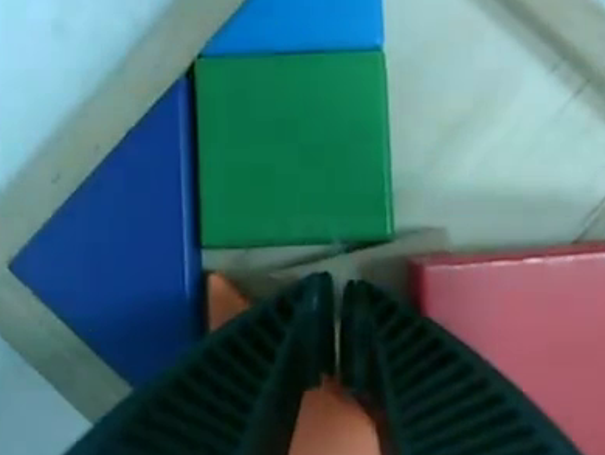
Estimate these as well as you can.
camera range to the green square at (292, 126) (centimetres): 14.2
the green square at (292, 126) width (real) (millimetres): 38
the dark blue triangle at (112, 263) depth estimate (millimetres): 144
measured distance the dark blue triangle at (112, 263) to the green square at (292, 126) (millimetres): 46
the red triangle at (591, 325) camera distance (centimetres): 13.5
